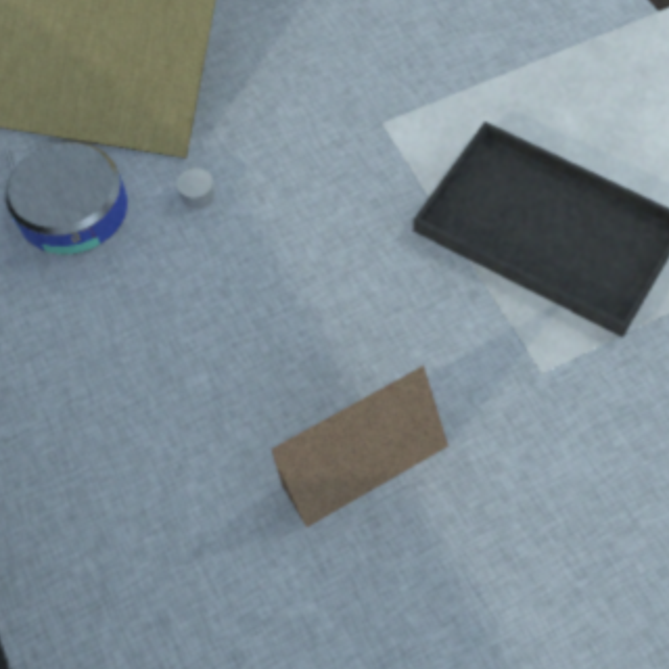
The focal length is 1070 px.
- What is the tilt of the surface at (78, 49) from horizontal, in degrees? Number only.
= 26
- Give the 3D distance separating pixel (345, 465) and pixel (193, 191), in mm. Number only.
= 260
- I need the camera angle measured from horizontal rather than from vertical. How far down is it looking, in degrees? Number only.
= 62
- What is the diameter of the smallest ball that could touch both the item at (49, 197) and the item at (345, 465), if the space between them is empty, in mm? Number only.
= 241
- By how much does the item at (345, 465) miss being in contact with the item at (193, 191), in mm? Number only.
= 232
